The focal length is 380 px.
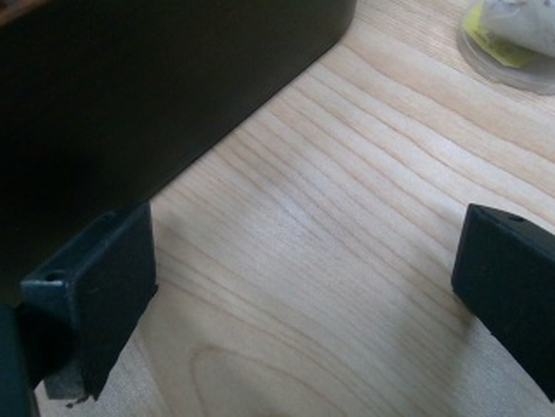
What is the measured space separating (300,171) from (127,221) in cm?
5.8

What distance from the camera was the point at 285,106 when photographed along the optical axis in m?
0.130

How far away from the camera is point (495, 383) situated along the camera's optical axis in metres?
0.091

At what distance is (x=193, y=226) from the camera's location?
0.358 ft

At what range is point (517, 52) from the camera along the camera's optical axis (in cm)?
13.8

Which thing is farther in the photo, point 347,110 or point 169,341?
point 347,110

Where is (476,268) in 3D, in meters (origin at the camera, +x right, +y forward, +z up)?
(0.043, 0.083, -0.013)

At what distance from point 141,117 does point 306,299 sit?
0.061 m

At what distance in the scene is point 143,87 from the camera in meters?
0.082

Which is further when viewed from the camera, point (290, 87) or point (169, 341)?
point (290, 87)

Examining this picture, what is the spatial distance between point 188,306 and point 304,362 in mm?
33

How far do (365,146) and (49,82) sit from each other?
90 millimetres

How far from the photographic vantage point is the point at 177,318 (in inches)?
3.82

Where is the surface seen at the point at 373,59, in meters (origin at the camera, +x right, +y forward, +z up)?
(0.036, 0.142, 0.055)

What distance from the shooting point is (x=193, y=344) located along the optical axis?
94mm

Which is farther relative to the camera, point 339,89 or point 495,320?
point 339,89

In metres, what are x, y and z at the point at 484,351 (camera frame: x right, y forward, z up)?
(0.051, 0.095, -0.036)

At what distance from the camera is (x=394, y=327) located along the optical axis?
9.7 centimetres

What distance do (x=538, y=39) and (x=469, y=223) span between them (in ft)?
0.259

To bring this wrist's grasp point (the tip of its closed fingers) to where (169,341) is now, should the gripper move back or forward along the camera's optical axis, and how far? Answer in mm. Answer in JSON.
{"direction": "back", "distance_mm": 18}

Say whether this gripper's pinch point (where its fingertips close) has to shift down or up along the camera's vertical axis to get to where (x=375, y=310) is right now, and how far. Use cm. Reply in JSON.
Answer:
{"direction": "down", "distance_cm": 2.0}

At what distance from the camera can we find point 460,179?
11.8cm

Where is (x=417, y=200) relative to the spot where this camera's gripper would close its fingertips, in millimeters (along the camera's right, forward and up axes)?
(36, 2, 9)

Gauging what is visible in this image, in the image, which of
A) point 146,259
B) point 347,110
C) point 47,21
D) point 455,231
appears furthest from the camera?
point 347,110

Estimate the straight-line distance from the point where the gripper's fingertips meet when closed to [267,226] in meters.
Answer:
0.009

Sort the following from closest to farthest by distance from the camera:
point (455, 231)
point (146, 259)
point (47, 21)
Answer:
point (47, 21), point (146, 259), point (455, 231)

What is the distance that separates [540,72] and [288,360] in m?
0.133
